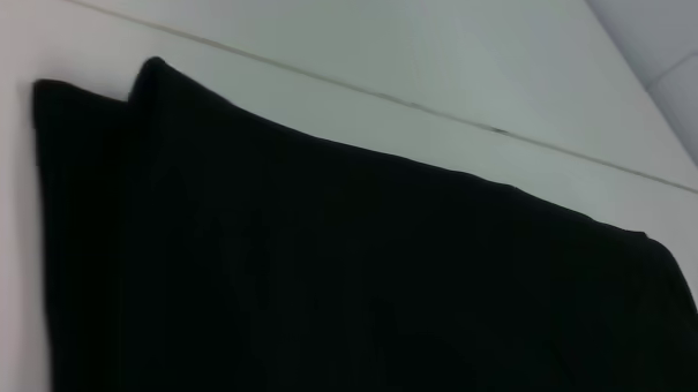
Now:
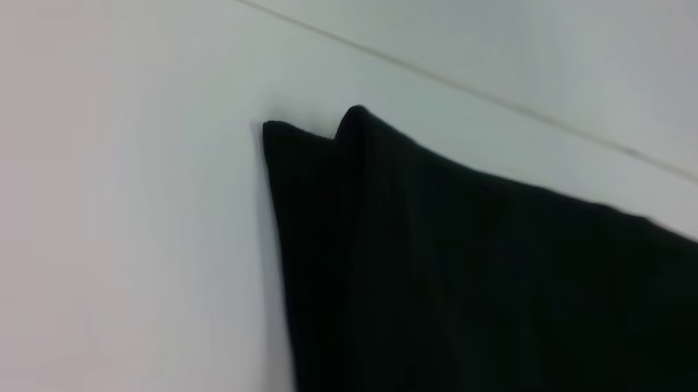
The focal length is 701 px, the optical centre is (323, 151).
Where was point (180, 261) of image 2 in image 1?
out of view
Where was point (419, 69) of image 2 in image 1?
[262, 58]
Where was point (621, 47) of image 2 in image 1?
[486, 28]
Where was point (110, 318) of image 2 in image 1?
out of view
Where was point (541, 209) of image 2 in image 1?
[405, 201]
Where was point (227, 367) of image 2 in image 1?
out of view
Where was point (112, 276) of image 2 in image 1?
out of view
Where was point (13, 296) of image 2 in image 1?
out of view
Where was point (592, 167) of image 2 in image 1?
[460, 152]
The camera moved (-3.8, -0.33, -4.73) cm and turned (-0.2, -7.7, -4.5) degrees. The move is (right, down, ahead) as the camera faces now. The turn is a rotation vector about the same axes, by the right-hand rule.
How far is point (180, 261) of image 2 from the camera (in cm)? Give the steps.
In image 1: out of view, so can't triangulate
Depth by eye ~ 27.1 cm
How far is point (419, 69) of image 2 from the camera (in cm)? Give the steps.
In image 1: (262, 58)
Lens distortion: small
With the camera's turn undone = (262, 58) rotated by (0.2, 7.7, 4.5) degrees = (364, 55)
Parallax in x = 364 - 419 = -55 px
Pixels from centre = 364 - 323 = 41 px
Depth = (focal length * move right - pixels from centre * move ahead) / parallax = (701 * (-3.8) - 41 * (-4.73)) / (-55) = (-2663.8 - (-193.93)) / (-55) = -2469.87 / (-55) = 44.9 cm
